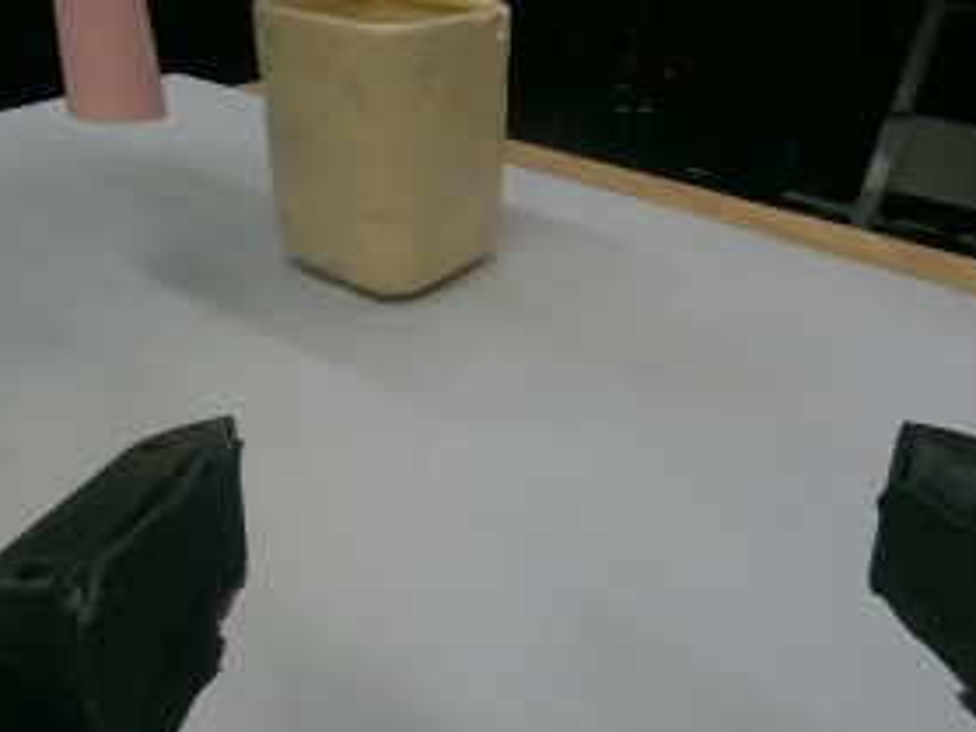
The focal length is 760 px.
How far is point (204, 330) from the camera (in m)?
0.311
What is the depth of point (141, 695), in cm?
6.9
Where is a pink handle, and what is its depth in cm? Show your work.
Location: (110, 54)
Edge pixels: (65, 66), (155, 53)
Size in pixels = sqrt((155 - 65)^2 + (66 - 53)^2) = 91 px
Physical size ≈ 2.8 cm
Distance = focal length * physical size / size in pixels = 760 * 2.8 / 91 = 23.4 cm
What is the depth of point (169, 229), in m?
0.388
